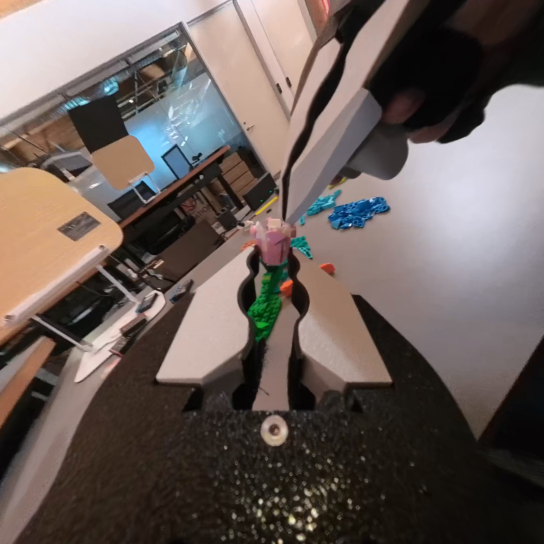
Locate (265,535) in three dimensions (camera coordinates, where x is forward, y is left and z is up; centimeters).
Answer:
(3.7, 0.1, -4.3)

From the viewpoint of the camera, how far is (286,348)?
0.237m

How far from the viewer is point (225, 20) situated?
3461 millimetres

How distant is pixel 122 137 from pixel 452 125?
1.844 metres

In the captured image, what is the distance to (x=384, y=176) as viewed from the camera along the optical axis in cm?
13.0

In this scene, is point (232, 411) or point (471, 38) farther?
point (471, 38)

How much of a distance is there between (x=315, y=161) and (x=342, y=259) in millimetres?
201

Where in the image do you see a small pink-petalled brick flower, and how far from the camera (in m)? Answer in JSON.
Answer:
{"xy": [272, 240], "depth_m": 0.125}

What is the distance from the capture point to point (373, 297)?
0.226 meters

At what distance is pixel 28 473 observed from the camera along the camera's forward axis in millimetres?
318

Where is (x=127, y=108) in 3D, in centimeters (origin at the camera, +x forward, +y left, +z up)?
(318.6, 201.1, 227.6)

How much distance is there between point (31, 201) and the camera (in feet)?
1.539

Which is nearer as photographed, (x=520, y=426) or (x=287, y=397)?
(x=520, y=426)

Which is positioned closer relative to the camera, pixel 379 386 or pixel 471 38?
pixel 379 386

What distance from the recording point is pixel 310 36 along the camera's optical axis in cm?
414.2

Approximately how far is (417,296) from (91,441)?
226 mm

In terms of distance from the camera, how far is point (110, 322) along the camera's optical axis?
63.8 cm

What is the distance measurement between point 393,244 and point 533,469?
203 mm
